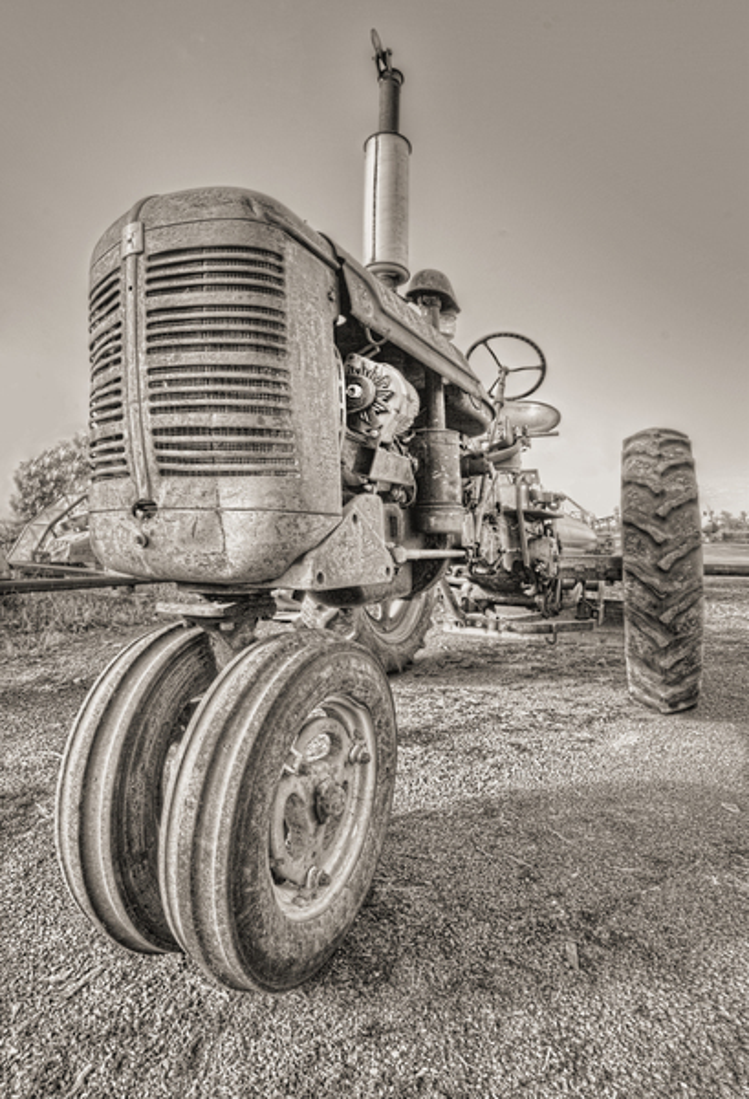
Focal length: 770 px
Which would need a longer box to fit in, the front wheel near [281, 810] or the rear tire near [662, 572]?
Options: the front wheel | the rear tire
the rear tire

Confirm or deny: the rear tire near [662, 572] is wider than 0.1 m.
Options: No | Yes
Yes

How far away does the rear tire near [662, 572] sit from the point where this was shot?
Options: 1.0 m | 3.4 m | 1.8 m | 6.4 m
3.4 m

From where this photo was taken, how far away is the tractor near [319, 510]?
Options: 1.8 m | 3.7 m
1.8 m

